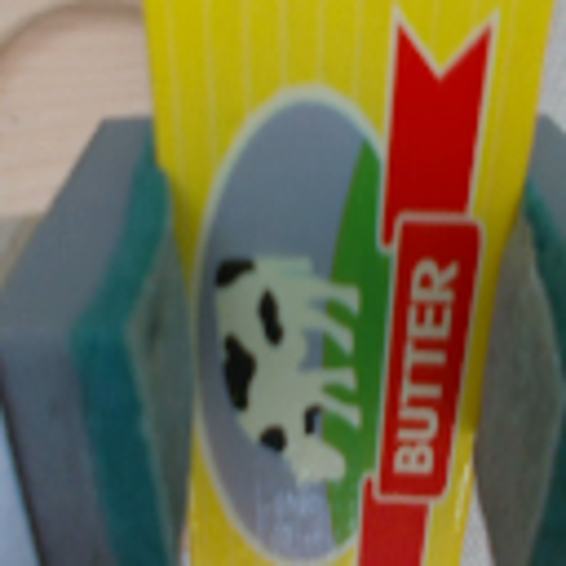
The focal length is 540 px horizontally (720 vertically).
- I'm checking: the yellow red-marked packet near 333,245 further than 4 cm from the camera? Return a boolean.
- True
- I want to know how far the spot at 289,453 is from the camera.
- 8.5 cm.
- From the camera, how far is the spot at 170,95?
- 6.8 cm.
- What depth would a depth sensor at the camera report for the spot at 417,400?
- 8.2 cm.
- Tell me the distance from the viewpoint to the spot at 258,373.
- 8.1 cm.
- Tell me the distance between the camera and the spot at 413,351.
- 7.9 cm.
- What's the length of the vector from the yellow red-marked packet near 333,245 to the spot at 329,400?
- 1.9 cm.
